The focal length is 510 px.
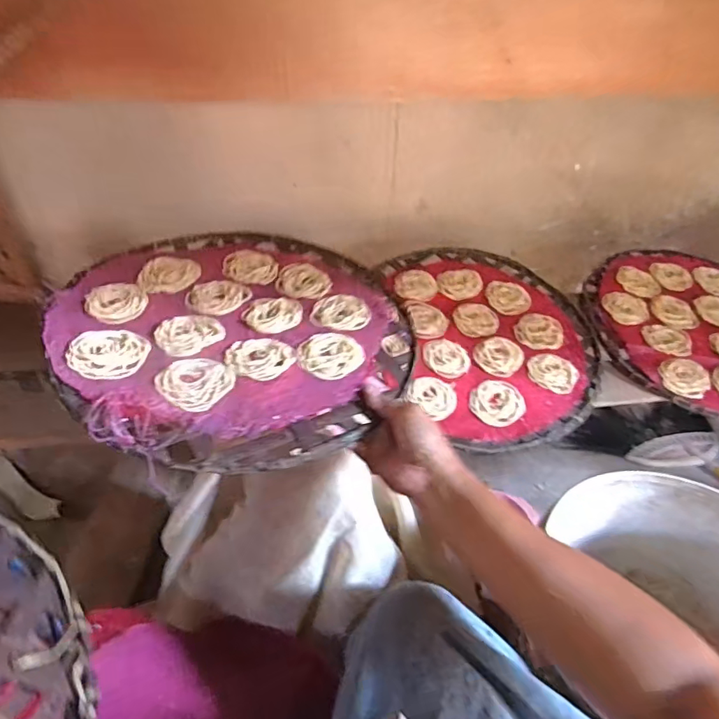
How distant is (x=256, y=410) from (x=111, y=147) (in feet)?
2.231

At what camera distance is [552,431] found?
2.302ft

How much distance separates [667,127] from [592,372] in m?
0.531

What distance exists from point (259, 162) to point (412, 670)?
2.838 ft

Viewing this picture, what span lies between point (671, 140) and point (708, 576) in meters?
0.785

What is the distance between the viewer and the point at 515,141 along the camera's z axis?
0.956 m

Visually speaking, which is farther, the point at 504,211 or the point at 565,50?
the point at 504,211

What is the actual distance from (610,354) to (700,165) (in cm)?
50.3

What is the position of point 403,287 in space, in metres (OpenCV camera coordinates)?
(0.074, -0.122, 0.869)

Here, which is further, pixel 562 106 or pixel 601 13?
pixel 562 106

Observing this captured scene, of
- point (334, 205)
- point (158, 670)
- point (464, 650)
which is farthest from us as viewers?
point (334, 205)

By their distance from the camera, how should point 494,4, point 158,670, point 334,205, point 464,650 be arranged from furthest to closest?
point 334,205 > point 494,4 > point 158,670 > point 464,650

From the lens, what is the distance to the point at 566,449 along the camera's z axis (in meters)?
1.146

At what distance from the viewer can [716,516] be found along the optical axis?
1.959 feet

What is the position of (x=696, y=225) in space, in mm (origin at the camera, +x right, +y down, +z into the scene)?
(717, -286, 1087)

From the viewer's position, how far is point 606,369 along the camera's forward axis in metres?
0.798

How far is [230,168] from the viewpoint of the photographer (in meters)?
0.979

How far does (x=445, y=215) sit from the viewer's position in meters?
1.038

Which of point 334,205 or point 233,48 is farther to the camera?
point 334,205

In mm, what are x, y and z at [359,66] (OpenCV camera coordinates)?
(1, -462, 806)

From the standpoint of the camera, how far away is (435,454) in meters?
0.467

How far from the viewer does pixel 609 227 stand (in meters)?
1.086

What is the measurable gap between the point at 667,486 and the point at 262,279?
566 mm
